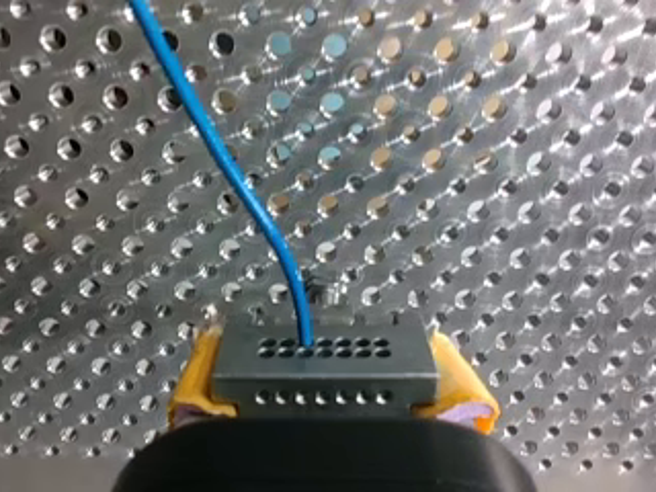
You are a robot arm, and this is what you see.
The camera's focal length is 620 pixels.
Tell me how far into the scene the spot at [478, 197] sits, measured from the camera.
around 24.6 cm
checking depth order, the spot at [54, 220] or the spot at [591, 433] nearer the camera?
the spot at [54, 220]
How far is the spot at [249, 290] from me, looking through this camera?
around 26.3 cm
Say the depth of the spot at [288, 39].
around 22.2 cm
